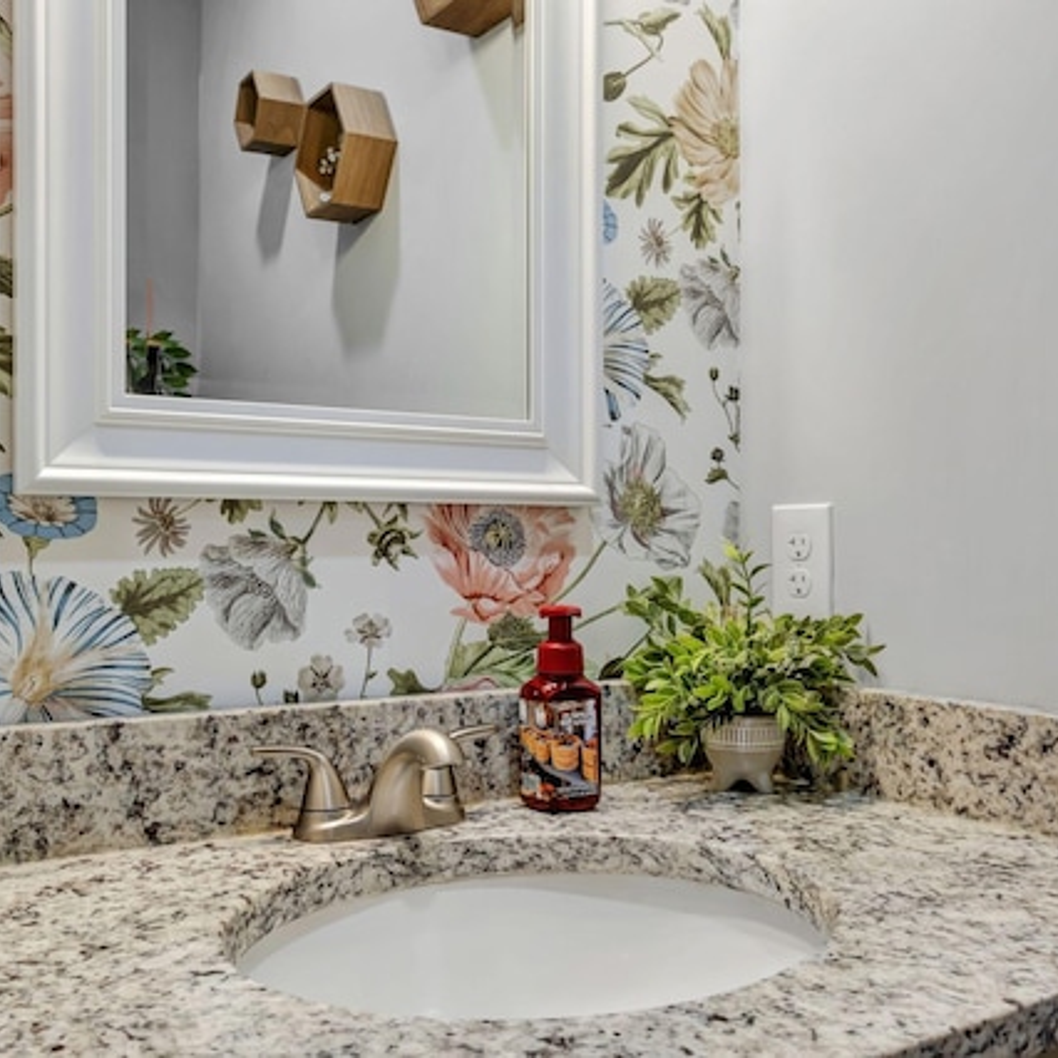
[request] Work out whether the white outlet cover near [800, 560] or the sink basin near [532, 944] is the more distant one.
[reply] the white outlet cover
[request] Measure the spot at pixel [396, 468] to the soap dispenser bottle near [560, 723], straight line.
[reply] 0.27 m
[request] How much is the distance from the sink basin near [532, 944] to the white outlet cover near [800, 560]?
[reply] 0.50 m
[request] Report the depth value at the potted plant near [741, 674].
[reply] 1.38 m
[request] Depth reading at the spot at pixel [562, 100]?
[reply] 1.47 m
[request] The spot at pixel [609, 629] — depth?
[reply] 1.49 m
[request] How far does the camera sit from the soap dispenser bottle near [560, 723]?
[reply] 1.32 m
